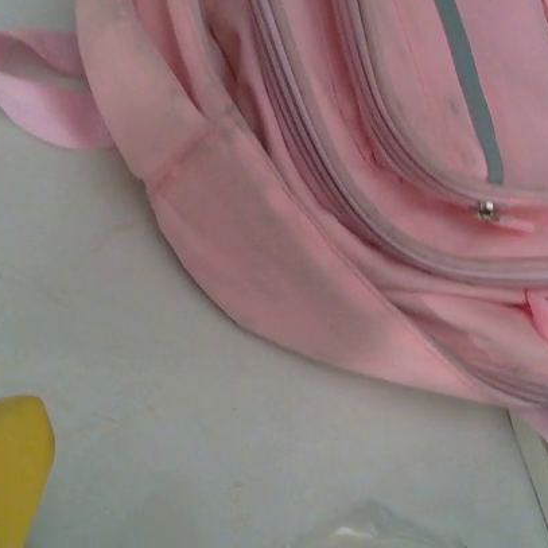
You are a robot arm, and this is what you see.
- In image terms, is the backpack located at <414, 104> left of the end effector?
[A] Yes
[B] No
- B
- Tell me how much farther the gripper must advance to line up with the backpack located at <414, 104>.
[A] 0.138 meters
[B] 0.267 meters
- A
